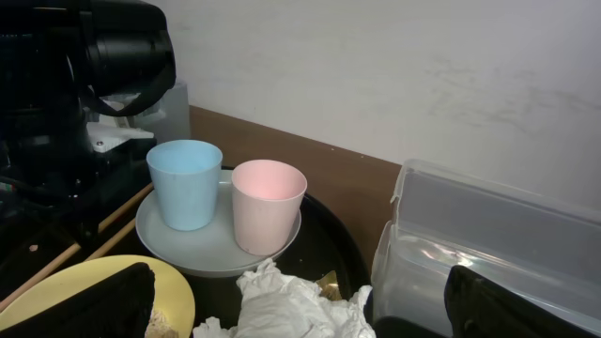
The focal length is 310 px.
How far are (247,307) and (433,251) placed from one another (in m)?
0.251

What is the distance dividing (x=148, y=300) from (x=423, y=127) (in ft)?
1.846

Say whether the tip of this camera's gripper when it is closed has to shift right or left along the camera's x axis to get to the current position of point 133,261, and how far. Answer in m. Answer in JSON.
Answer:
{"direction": "left", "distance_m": 0.134}

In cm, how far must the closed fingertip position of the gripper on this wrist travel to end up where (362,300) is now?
18.6

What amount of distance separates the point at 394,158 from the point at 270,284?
1.388 ft

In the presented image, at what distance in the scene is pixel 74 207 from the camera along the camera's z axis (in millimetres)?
256

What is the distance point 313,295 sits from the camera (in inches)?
9.83

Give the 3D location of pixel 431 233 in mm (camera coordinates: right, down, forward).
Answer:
(174, 85, 395)

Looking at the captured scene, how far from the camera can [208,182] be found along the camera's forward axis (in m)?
0.319

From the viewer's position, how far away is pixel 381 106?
0.579 metres

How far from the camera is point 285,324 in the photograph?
0.223m

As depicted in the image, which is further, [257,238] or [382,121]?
[382,121]

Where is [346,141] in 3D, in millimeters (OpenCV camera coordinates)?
(100, -55, 633)

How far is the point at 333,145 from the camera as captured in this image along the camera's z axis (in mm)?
648

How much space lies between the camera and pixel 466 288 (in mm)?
84

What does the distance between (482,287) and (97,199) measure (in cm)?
30.4

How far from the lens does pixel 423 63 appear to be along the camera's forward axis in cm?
52.5

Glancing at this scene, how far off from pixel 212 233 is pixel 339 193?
213 mm

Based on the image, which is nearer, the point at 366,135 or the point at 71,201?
the point at 71,201

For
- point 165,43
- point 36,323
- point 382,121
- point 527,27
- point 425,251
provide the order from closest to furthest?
point 36,323
point 165,43
point 425,251
point 527,27
point 382,121

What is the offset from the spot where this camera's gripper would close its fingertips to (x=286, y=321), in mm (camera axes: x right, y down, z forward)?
(-8, 80, 131)

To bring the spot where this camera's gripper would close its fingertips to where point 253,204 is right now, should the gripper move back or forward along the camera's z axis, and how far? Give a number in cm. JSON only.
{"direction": "forward", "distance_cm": 19.1}

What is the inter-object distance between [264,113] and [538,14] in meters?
0.498

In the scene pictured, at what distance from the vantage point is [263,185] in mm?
340

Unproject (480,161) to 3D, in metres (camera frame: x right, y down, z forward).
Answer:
(0.335, -0.011, 0.556)

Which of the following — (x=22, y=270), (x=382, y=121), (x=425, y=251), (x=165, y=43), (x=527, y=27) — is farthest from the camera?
(x=382, y=121)

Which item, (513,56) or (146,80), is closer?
(146,80)
